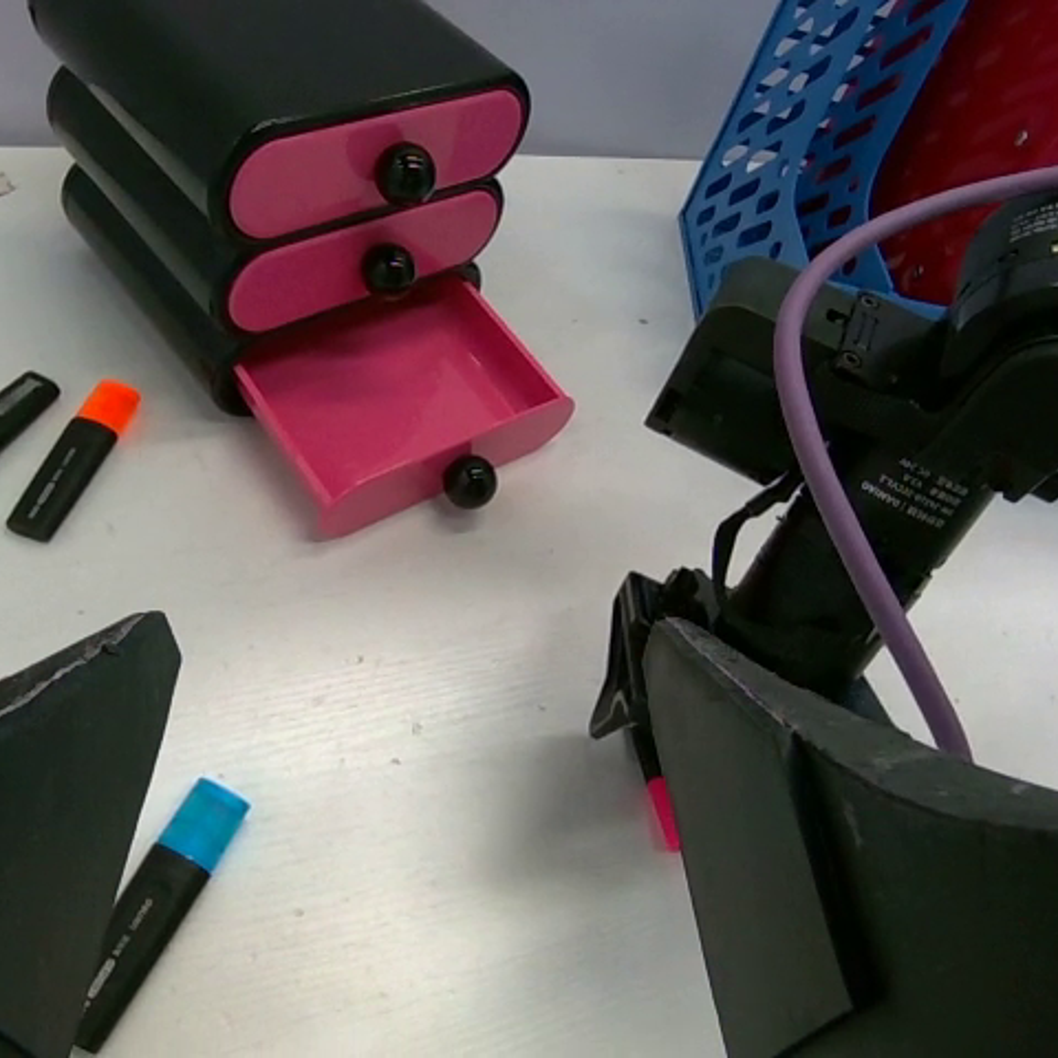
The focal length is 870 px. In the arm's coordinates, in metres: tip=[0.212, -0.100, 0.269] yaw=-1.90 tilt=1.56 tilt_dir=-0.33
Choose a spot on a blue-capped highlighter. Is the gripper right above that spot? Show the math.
Blue-capped highlighter: at (166, 878)
Where the gripper would land: (291, 972)
Gap right in the image ≈ -0.054 m
Gap up in the image ≈ 0.028 m
Image right, in the arm's axes = (cos(yaw), sin(yaw)) = (cos(-1.90), sin(-1.90)) = (-0.323, -0.946)
Image up, in the arm's axes = (-sin(yaw), cos(yaw)) = (0.946, -0.323)
Move = gap right × image right + gap up × image up = -0.054 × (-0.323, -0.946) + 0.028 × (0.946, -0.323) = (0.044, 0.042) m
Target = tip + move = (0.212, -0.100) + (0.044, 0.042) = (0.256, -0.058) m
Length of the move = √(0.044² + 0.042²) = 0.061 m
Lined up (within 0.02 m)? 0.061 ≥ 0.02, so no
